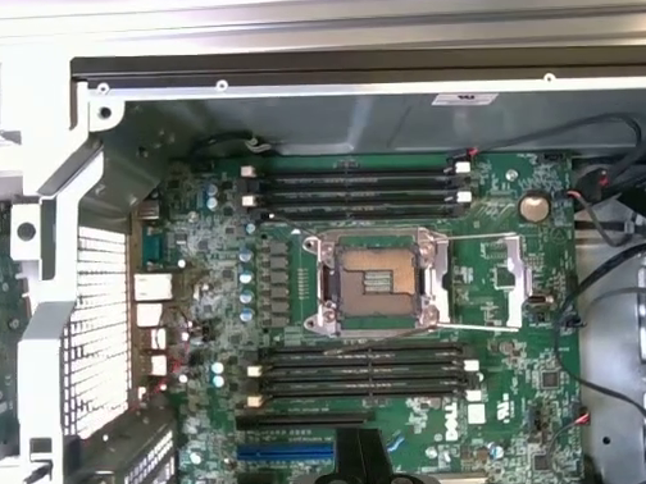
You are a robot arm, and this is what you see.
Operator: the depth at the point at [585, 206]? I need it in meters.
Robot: About 0.332 m.
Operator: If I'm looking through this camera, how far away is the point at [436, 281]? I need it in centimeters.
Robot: About 35.0 cm.
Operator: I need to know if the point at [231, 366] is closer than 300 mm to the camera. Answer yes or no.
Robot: No.
